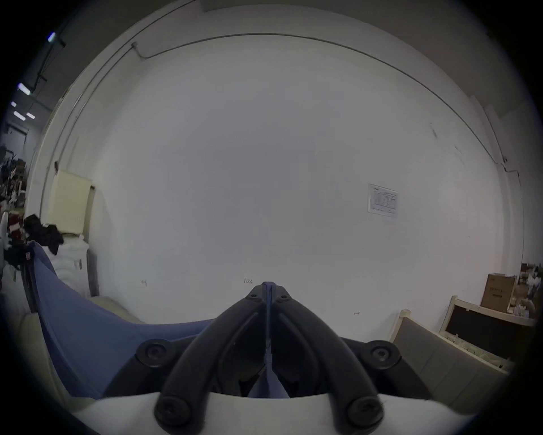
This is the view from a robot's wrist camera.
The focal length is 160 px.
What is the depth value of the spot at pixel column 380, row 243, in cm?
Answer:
72.3 cm.
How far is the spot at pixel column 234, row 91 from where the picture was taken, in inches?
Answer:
32.2 in.
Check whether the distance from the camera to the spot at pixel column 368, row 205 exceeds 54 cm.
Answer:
Yes.
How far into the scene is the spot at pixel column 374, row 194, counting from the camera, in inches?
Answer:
29.4 in.
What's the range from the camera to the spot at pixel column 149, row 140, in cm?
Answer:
80.3 cm.
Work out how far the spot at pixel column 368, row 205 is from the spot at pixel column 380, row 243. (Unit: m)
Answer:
0.212 m.
